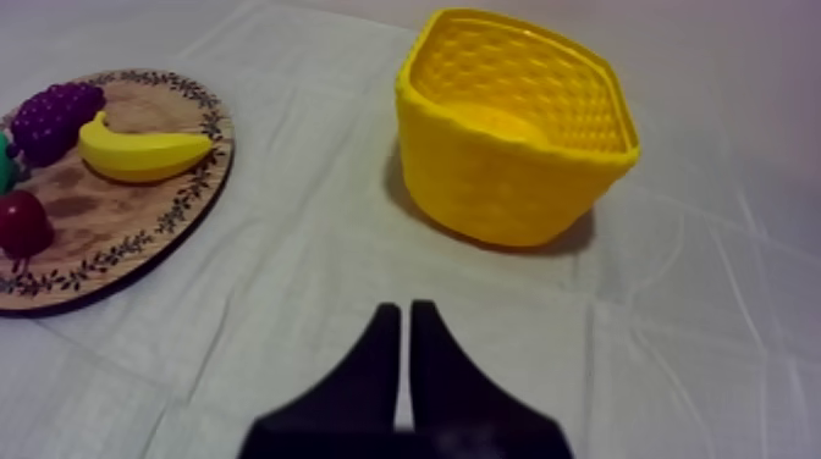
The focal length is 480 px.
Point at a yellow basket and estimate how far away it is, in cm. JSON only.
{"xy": [519, 140], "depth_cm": 28.1}
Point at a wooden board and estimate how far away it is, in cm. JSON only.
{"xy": [121, 224], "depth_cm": 30.1}
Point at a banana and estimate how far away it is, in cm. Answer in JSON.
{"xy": [138, 158], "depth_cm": 31.1}
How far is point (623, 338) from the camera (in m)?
0.329
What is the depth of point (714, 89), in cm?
56.0
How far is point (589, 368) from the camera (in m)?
0.307
